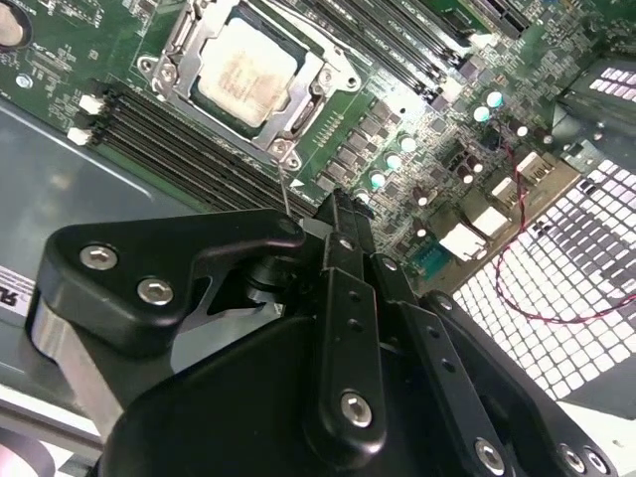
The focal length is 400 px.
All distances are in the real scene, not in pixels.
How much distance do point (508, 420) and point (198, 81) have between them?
19.9cm

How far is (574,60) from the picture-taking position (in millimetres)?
201

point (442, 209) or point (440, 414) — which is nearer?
point (440, 414)

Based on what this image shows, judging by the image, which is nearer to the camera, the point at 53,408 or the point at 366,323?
the point at 366,323

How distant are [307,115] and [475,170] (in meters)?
0.099

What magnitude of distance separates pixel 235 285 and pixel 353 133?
0.138 meters

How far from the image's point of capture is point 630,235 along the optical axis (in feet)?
0.522

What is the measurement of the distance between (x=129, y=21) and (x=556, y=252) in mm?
239

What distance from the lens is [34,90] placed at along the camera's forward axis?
0.216 m

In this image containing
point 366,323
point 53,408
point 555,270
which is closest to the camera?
point 366,323

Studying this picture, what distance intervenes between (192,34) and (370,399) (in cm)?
19.4

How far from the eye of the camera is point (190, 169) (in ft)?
0.770

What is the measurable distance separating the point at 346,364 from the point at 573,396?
12.3 cm

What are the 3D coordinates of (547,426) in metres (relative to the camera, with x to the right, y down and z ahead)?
(0.048, 0.040, 0.081)

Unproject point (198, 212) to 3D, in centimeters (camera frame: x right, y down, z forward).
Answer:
(-7.5, -1.6, 25.2)

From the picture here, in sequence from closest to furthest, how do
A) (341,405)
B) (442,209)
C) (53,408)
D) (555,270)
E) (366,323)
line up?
(341,405) < (366,323) < (53,408) < (555,270) < (442,209)

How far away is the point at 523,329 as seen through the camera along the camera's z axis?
0.180 metres

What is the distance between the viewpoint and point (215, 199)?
24.5 cm

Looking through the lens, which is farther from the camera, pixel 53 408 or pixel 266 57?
pixel 266 57

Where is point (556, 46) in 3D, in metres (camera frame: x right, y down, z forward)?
(0.122, -0.097, 0.198)

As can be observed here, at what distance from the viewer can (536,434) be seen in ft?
0.265

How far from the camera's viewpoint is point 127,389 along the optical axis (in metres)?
0.063

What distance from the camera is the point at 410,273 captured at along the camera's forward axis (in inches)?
10.59
